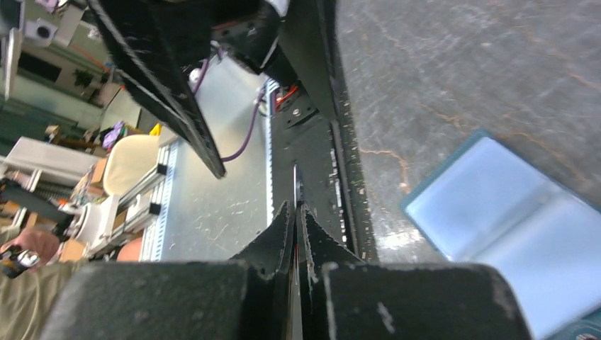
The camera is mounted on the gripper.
Prompt: Find the depth of the spot at pixel x=176, y=40.
Response: 172mm

Prompt: dist the spot at pixel x=176, y=40 to the spot at pixel x=52, y=84?
Response: 5640mm

Prompt: What's the distance between the spot at pixel x=334, y=125 and the spot at pixel x=366, y=235?
Response: 160mm

Prompt: How far is it from the spot at pixel x=568, y=231 over to the spot at pixel x=32, y=54?
Response: 5902mm

Prompt: Would the spot at pixel x=433, y=183 be more than 600mm from the camera in this shot? Answer yes or no.
Response: no

Prompt: Give me the range from the camera to the spot at pixel x=568, y=231.
Response: 205mm

Prompt: At what distance from the camera does the spot at pixel x=32, y=54 appear?
Response: 4270mm

